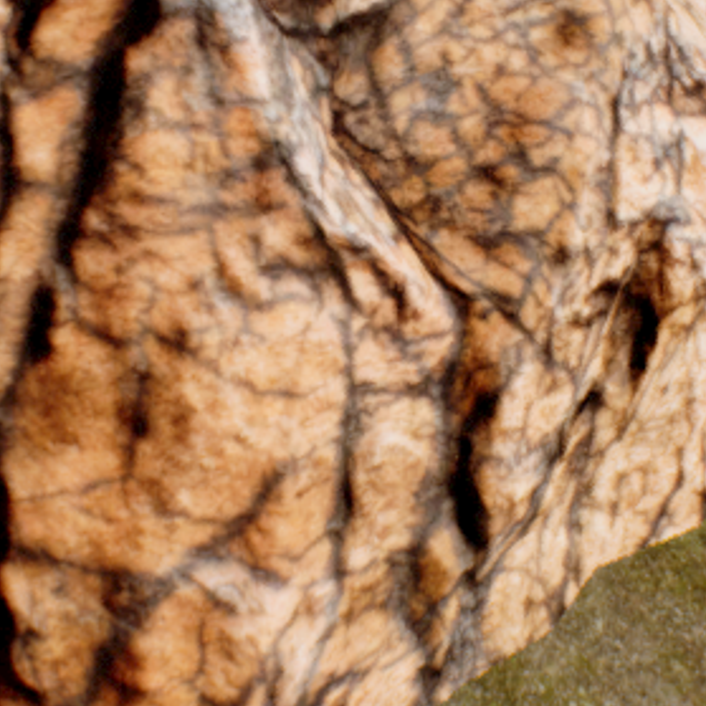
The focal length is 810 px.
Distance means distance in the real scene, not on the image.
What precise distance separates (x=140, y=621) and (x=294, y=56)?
5.11m

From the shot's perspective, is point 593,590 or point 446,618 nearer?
point 446,618

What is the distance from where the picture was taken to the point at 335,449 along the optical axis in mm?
7550

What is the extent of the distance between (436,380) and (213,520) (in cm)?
225

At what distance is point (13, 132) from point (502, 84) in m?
4.49

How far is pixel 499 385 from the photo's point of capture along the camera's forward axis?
25.3 feet

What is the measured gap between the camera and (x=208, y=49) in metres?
6.48

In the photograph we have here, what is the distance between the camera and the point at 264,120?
6.74 metres

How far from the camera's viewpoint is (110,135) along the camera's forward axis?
677 cm

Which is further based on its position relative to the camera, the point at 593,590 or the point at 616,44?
the point at 593,590

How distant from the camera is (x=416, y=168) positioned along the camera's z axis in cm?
776

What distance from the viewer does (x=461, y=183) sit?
7.65 metres

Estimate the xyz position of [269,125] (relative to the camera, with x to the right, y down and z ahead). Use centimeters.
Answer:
(-72, -196, 677)

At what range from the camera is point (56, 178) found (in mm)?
7006

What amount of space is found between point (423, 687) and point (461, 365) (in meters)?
3.42

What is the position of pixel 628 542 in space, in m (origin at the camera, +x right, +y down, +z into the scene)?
(3.37, 2.21, 10.27)

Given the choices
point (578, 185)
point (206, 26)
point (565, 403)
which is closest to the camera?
point (206, 26)

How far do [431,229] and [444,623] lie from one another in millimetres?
4002

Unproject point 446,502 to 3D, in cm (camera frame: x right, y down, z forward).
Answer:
(91, 134, 811)

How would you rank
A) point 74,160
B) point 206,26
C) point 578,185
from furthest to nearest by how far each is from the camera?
point 578,185 → point 74,160 → point 206,26

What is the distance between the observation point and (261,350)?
7.16m

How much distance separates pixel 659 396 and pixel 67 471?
6191mm

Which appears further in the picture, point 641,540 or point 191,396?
point 641,540
